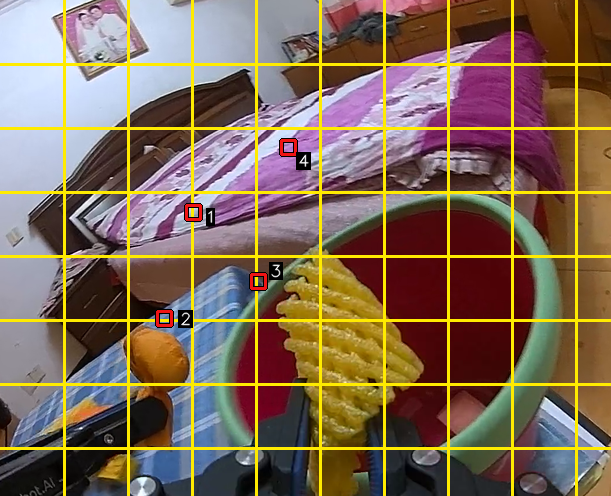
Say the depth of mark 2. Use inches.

about 18 in

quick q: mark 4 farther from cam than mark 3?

yes

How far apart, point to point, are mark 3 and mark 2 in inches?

about 6 in

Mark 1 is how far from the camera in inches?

about 48 in

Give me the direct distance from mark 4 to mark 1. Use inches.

about 16 in

